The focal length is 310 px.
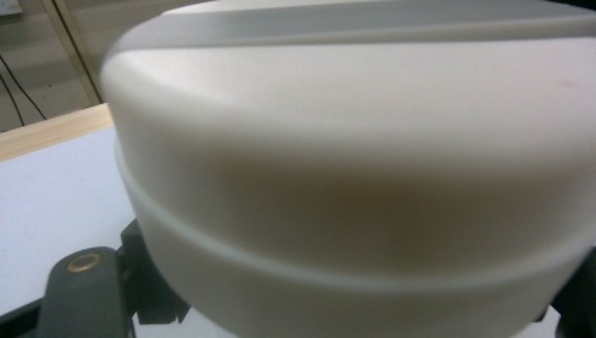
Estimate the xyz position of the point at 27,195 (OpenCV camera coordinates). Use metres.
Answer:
(-0.172, 0.016, 0.192)

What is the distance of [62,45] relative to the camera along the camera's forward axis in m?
1.049

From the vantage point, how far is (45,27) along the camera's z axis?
1.000m

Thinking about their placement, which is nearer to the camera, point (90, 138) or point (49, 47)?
point (90, 138)

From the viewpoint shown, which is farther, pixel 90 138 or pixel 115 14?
pixel 115 14

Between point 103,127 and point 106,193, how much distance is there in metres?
0.137

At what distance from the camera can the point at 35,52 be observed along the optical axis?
3.307 ft

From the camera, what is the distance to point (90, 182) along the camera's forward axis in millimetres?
201

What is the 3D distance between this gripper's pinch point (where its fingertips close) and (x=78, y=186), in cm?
17.5

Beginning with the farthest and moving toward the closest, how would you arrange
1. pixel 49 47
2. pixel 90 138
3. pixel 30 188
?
pixel 49 47 → pixel 90 138 → pixel 30 188

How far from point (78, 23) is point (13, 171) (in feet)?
3.736

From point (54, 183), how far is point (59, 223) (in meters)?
0.041

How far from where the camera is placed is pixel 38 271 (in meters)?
0.151

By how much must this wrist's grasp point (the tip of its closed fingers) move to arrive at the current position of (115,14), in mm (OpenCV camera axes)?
(-683, -577, 1003)

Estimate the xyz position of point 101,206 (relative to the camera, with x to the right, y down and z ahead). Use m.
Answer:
(-0.119, 0.022, 0.184)

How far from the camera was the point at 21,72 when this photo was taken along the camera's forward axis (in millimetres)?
1003

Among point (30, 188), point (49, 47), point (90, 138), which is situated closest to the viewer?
point (30, 188)

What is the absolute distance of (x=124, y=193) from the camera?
0.633ft

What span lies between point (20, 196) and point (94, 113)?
15.2 centimetres

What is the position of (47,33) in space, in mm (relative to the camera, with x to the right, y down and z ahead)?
(-835, -453, 1007)

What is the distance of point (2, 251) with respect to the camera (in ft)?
0.524

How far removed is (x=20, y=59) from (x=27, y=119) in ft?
0.648

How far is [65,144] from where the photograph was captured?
235mm

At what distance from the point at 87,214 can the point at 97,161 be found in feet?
0.179
